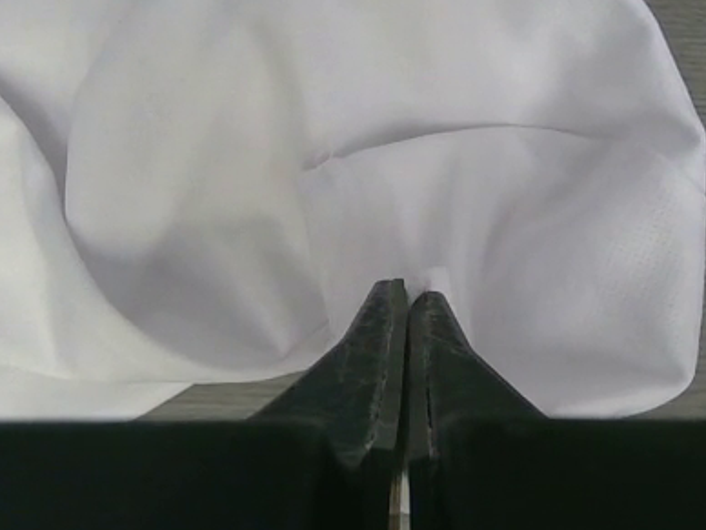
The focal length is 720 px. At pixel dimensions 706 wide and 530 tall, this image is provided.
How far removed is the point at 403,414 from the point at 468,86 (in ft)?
0.398

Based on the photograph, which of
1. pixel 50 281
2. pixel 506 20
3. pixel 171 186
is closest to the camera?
pixel 506 20

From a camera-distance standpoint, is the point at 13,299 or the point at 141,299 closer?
the point at 141,299

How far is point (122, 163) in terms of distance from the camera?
194mm

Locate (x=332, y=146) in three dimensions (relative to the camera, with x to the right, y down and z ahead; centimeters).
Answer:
(-0.5, -3.3, 19.6)

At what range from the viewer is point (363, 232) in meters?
0.193

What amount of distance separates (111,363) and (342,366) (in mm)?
134

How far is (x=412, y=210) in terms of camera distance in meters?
0.189

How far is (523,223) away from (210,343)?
0.312ft

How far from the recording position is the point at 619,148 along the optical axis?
0.588ft

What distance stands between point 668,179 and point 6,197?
18.3 centimetres

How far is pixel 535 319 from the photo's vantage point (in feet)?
0.586

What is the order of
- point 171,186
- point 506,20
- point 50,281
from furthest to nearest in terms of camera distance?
point 50,281, point 171,186, point 506,20

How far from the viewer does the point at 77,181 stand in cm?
19.6

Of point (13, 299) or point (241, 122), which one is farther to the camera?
point (13, 299)

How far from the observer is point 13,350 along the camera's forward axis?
9.35 inches

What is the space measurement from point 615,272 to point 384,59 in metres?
0.080

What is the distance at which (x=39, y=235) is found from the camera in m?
0.210

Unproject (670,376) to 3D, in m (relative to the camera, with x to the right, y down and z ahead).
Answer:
(0.081, 0.028, 0.175)

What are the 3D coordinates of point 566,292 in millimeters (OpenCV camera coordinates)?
(54, 7, 176)

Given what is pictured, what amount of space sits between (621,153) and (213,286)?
120 mm

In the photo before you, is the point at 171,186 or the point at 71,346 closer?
the point at 171,186

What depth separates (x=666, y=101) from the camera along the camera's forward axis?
17.9 centimetres
